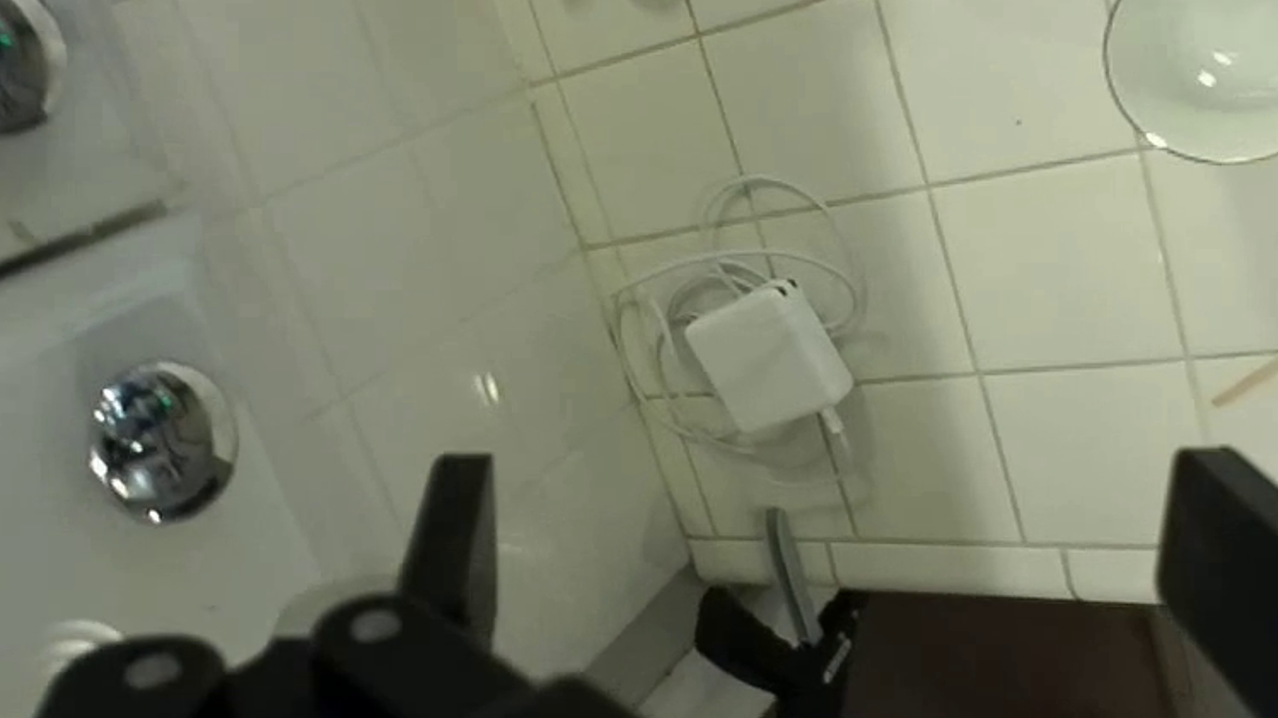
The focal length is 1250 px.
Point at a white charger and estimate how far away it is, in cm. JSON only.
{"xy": [756, 341], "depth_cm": 74.3}
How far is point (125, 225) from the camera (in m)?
0.263
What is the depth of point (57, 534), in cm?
23.8
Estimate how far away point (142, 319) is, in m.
0.255
